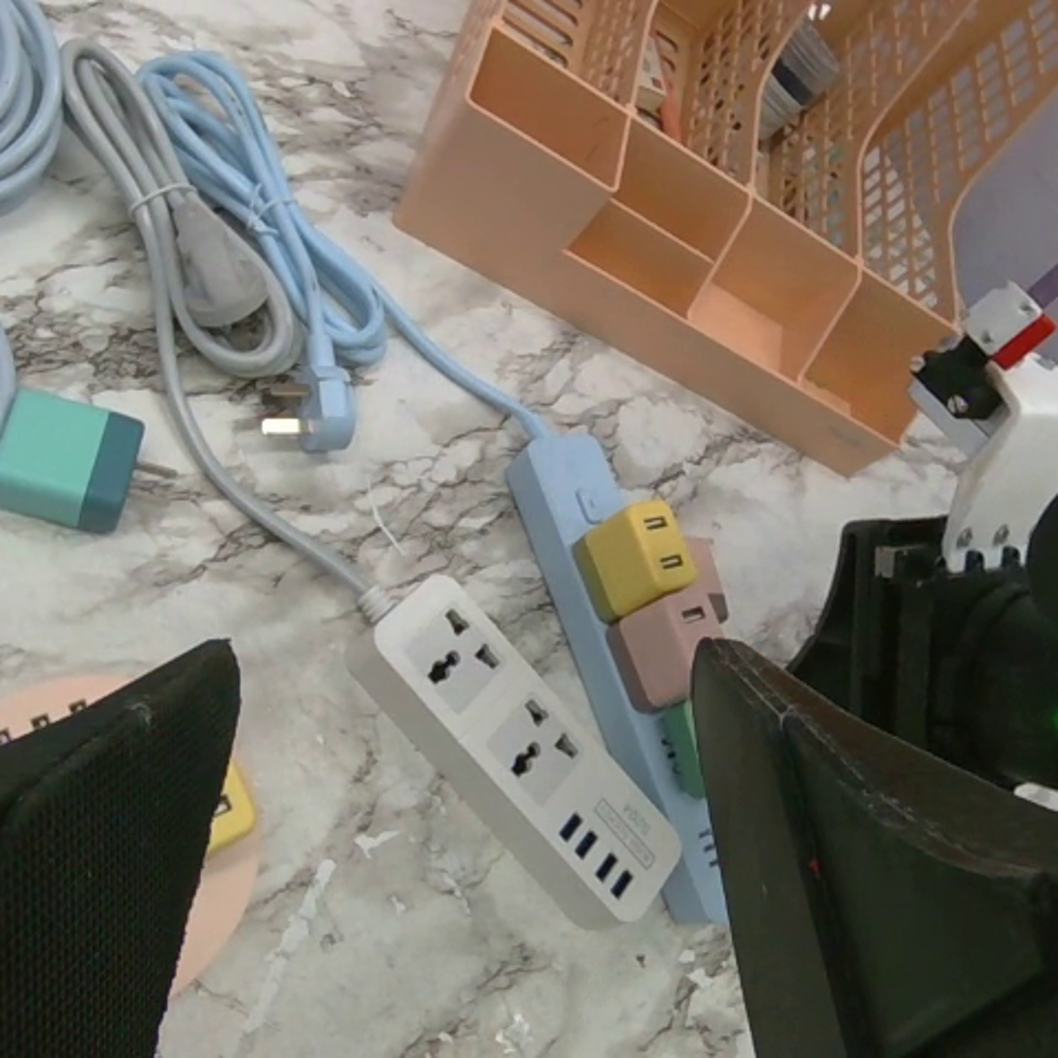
### For a person facing the camera, which one is on their left, the teal plug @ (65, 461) or the white power strip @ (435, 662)?
the white power strip

### If this photo were flipped upside down, would the teal plug appear above the white power strip?
no

### If the white power strip were turned to face the teal plug, would it be facing to the right or left in the photo?
left

